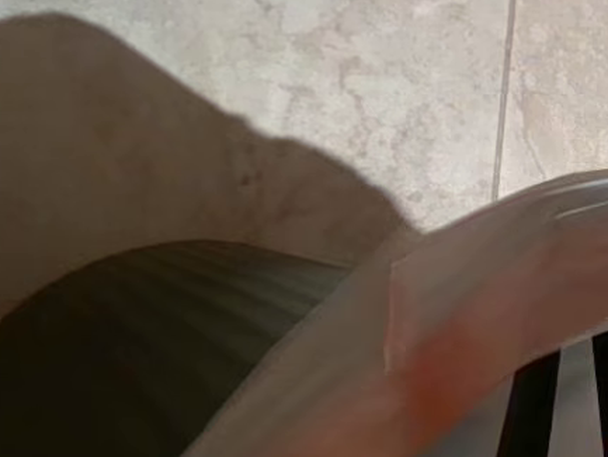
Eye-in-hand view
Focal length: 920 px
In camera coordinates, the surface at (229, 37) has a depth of 38.3 centimetres.
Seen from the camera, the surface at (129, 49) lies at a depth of 37.0 centimetres.
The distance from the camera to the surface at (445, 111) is 42.5 centimetres.
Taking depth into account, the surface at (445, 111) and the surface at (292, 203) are 8.5 centimetres apart.
